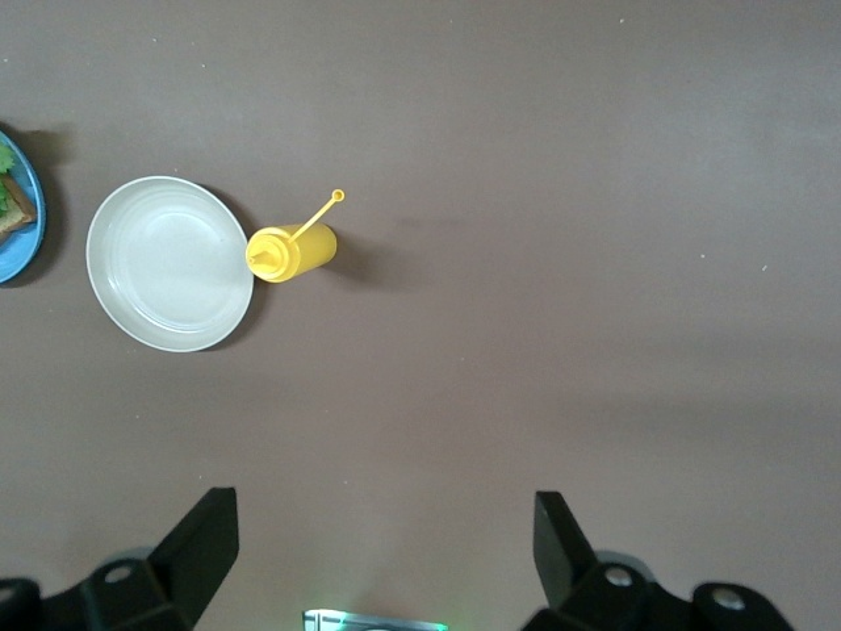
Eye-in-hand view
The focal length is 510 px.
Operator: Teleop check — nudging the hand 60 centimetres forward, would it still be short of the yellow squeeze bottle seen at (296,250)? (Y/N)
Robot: N
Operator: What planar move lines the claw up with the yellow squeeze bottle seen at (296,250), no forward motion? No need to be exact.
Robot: 10 centimetres to the left / 9 centimetres up
